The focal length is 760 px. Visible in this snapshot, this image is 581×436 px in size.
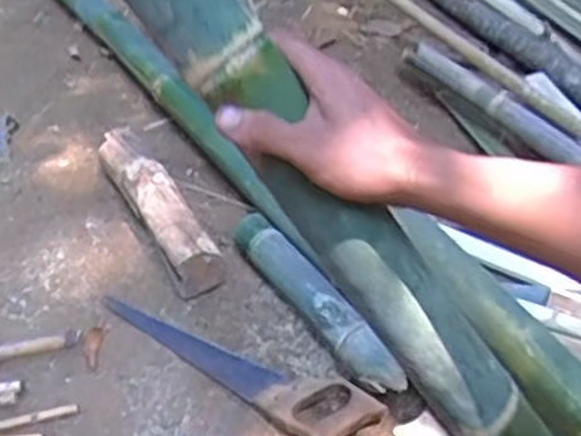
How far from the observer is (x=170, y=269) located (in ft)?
3.801

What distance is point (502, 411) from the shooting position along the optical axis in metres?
0.549

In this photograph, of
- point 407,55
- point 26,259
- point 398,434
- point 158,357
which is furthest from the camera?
point 407,55

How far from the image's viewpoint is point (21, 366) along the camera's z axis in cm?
102.6

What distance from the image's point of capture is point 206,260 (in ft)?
3.636

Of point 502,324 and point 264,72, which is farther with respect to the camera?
point 502,324

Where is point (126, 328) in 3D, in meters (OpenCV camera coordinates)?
(-0.236, 0.158, 1.092)

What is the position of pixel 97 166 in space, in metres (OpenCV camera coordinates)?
(-0.363, -0.097, 1.421)

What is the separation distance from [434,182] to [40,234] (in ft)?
3.170

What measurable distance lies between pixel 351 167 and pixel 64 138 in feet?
3.892

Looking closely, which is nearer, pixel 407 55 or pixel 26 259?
pixel 26 259

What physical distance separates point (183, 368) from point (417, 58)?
0.938m

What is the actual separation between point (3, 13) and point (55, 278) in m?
1.149

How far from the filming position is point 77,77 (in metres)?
1.715

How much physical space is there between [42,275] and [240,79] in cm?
82.9

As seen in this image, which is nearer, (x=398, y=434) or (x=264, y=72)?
(x=264, y=72)

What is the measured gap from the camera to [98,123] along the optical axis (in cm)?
154.8

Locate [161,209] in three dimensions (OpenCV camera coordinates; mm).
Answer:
(-202, -14, 1186)

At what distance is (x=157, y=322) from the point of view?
43.15 inches

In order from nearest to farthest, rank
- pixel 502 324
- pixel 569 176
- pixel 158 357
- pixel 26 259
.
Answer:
pixel 569 176 → pixel 502 324 → pixel 158 357 → pixel 26 259

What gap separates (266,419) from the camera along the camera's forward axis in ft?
3.146

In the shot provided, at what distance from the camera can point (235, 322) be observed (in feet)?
3.613

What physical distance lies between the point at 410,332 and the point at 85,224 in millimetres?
883
